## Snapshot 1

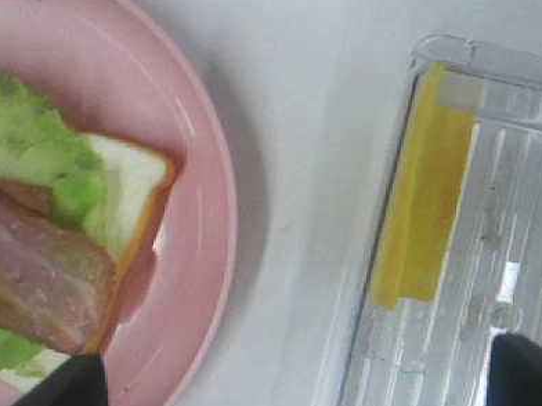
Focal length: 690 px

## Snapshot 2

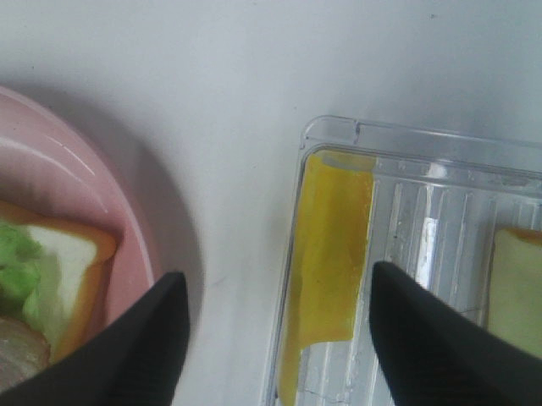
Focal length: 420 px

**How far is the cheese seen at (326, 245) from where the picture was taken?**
approximately 19.0 cm

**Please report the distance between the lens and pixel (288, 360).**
approximately 15.5 cm

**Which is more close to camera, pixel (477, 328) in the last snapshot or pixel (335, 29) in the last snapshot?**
pixel (477, 328) in the last snapshot

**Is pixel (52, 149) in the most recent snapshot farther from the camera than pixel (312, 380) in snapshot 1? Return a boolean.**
false

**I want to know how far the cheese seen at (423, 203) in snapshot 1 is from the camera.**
approximately 27.5 cm

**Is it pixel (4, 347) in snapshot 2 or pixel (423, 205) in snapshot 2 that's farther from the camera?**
pixel (423, 205) in snapshot 2

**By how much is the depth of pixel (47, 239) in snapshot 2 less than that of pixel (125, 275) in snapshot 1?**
8.7 cm

